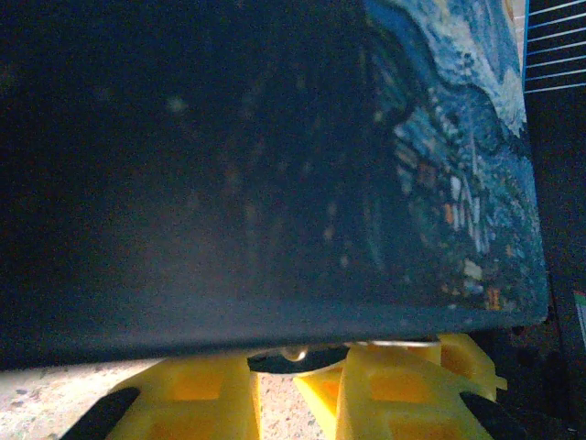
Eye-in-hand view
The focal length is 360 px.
the spot at pixel (547, 332) depth estimate ... 12.1 centimetres.
the spot at pixel (242, 390) observed depth ... 6.2 centimetres.
range to the spot at pixel (47, 379) ... 9.9 centimetres.
line length the spot at pixel (47, 379) to the spot at pixel (569, 302) ... 16.9 centimetres.
